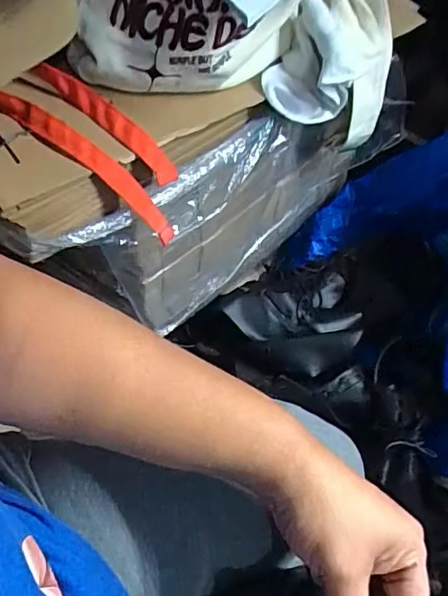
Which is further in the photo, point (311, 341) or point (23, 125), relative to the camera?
point (311, 341)

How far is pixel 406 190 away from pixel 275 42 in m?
0.351

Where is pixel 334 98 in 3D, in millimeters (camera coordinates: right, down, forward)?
(108, -199, 552)

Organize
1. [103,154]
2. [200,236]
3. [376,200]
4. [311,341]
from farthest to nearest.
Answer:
[376,200] → [311,341] → [200,236] → [103,154]

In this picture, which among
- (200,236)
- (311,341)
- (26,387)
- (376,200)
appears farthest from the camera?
(376,200)

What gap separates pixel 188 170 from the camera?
0.531 metres

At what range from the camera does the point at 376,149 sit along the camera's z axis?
73.6 centimetres

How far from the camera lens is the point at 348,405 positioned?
2.334ft

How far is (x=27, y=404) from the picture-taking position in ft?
0.857

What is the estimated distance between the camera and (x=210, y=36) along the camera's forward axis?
486mm

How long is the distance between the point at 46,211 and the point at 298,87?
11.48 inches

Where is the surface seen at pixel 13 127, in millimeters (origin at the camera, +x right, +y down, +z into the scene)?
(-208, -168, 508)

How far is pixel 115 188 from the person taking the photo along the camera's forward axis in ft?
1.643

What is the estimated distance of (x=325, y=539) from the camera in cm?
26.8

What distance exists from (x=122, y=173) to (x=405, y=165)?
0.480m

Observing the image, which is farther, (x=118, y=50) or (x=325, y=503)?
(x=118, y=50)

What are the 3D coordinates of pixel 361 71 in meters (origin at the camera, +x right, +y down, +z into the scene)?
(0.130, -0.217, 0.533)

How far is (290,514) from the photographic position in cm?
27.4

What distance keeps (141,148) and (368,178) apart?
482 mm

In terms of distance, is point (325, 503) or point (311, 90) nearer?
point (325, 503)

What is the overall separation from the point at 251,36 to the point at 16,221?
0.909ft

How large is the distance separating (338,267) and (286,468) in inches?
24.30

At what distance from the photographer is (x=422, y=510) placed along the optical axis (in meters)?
0.665
